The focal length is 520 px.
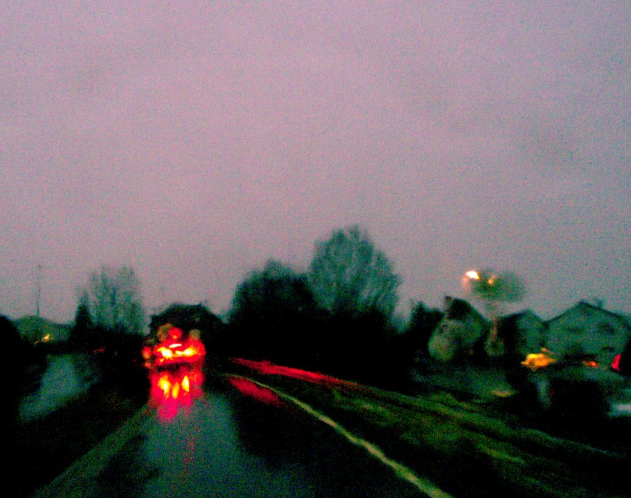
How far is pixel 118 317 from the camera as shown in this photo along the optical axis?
1349 cm

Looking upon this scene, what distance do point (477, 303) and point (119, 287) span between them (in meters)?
9.79

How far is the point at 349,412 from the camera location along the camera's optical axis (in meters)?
11.5

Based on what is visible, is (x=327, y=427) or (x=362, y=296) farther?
(x=362, y=296)

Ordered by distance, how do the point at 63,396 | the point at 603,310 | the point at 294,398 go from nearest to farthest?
the point at 63,396
the point at 294,398
the point at 603,310

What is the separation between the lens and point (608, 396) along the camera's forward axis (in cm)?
2379

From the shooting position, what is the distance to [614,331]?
78.6 meters

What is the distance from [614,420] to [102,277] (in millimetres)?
18583

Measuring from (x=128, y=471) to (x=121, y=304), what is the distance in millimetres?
7926

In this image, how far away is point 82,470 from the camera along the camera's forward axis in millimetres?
5571

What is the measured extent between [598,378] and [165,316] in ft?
154

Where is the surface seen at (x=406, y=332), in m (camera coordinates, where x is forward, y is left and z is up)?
(42.46, -7.19, -6.64)

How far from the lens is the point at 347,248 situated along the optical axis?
23.6 m

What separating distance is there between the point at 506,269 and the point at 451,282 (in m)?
0.75

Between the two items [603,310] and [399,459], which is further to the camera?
[603,310]

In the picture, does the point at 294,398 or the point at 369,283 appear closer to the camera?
the point at 294,398

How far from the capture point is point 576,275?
23.1 ft

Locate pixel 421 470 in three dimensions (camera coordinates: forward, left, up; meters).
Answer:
(6.31, -1.32, -2.71)

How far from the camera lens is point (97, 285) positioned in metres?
13.4

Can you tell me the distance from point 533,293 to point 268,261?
29.0 metres

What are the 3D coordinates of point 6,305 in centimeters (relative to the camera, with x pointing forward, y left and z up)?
(549, 344, -59)

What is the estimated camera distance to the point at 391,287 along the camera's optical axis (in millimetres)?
23708

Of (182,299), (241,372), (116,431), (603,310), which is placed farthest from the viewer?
(603,310)
